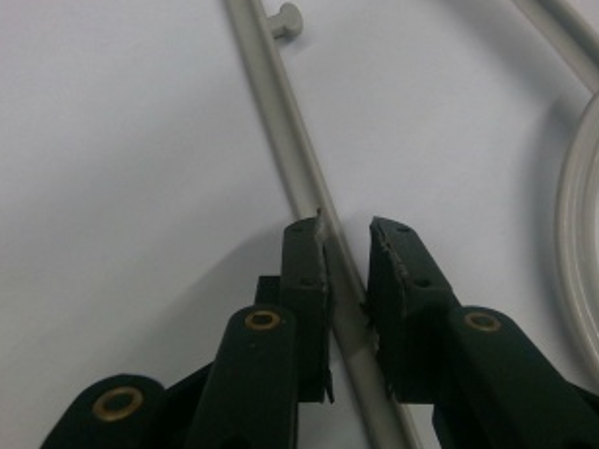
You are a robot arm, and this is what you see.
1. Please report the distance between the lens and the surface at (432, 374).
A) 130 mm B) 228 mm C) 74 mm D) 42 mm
C) 74 mm
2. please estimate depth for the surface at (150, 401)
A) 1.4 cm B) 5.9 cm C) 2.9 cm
B) 5.9 cm
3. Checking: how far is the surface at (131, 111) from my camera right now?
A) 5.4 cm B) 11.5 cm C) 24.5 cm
B) 11.5 cm
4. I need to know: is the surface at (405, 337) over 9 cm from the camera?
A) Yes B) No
B) No
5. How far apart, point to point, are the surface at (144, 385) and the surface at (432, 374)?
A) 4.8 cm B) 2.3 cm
A) 4.8 cm
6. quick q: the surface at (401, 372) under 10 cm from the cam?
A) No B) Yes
B) Yes
